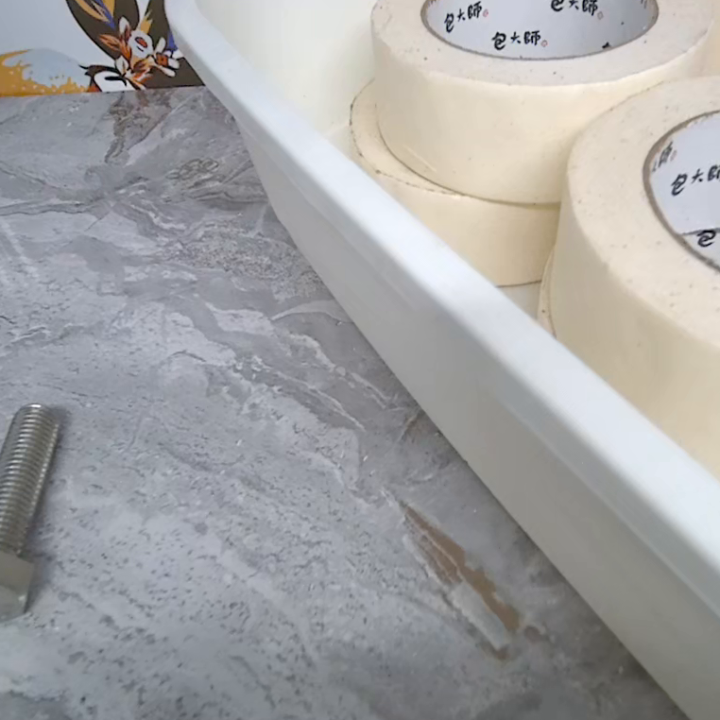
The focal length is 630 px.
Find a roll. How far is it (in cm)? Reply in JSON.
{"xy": [521, 35], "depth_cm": 22.4}
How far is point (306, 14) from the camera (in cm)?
23.6
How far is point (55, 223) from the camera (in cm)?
28.7
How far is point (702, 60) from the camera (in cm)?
18.1
